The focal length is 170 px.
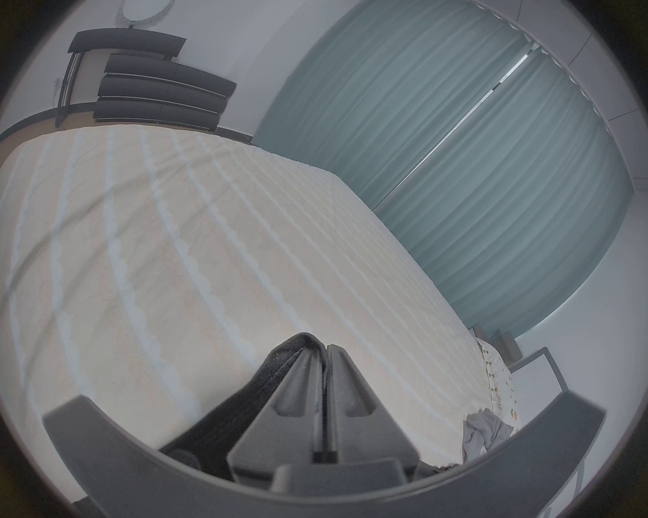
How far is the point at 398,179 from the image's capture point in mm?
1186

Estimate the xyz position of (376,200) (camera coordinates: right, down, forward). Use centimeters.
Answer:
(42.0, -46.1, 130.3)

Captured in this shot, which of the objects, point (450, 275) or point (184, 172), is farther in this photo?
point (450, 275)

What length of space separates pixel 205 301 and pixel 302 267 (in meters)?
0.167

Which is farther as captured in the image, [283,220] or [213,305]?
[283,220]

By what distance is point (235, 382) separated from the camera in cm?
13.3

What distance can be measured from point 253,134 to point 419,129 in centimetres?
179.8

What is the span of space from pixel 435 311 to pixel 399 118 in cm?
136.1

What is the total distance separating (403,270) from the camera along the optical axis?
0.674 metres

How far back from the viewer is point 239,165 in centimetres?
38.8

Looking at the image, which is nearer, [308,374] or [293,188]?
[308,374]

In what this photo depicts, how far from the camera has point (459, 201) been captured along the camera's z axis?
1.014m

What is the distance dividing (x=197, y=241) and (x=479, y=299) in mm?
1692

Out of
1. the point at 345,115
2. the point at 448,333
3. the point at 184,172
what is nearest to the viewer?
the point at 184,172

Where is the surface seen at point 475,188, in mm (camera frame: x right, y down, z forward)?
(1067, -495, 933)

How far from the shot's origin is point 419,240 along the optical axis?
1219 millimetres

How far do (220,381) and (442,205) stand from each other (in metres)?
1.440

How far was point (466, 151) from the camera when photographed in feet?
2.910

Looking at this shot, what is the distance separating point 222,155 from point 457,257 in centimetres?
148.1

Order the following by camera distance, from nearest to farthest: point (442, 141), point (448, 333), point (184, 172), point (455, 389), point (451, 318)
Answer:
point (184, 172) → point (455, 389) → point (448, 333) → point (451, 318) → point (442, 141)

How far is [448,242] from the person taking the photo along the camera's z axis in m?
1.119

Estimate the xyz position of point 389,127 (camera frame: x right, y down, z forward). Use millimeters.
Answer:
(513, -1011, 1103)

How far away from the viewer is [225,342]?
5.99 inches
